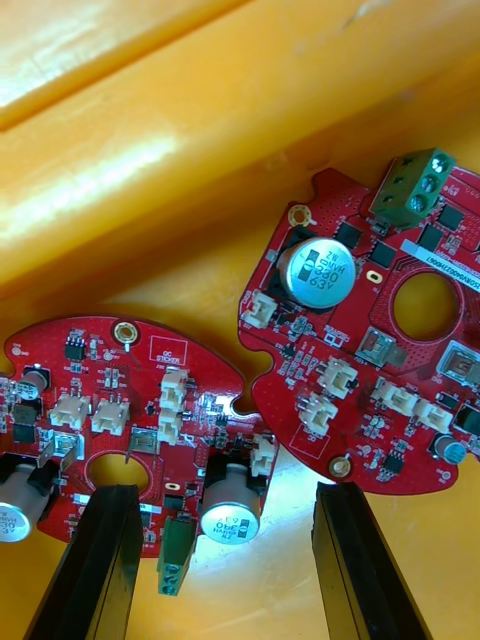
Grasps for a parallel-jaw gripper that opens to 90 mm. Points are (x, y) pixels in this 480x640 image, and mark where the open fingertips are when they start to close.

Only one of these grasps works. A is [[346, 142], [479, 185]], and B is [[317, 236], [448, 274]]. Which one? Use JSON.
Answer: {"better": "A", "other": "slips"}

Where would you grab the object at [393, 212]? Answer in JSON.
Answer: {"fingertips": [[350, 162], [459, 217]]}

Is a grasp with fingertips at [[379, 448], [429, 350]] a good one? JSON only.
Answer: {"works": true}

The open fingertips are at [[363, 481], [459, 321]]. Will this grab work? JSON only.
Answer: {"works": true}

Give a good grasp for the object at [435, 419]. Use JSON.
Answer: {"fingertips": [[382, 446], [435, 357]]}

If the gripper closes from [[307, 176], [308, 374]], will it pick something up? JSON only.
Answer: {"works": true}

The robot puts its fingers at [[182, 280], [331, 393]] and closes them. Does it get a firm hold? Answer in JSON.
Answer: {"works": false, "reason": "slips"}

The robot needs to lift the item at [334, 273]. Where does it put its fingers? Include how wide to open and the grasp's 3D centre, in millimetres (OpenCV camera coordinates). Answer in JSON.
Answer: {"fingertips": [[231, 245], [353, 335]], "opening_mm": 39, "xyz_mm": [16, -5, 99]}

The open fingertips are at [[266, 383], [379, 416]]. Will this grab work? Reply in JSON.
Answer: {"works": false, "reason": "blocked"}

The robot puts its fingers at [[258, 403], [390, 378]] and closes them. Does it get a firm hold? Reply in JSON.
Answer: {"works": false, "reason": "blocked"}

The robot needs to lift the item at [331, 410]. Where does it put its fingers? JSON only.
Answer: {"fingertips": [[290, 446], [360, 333]]}

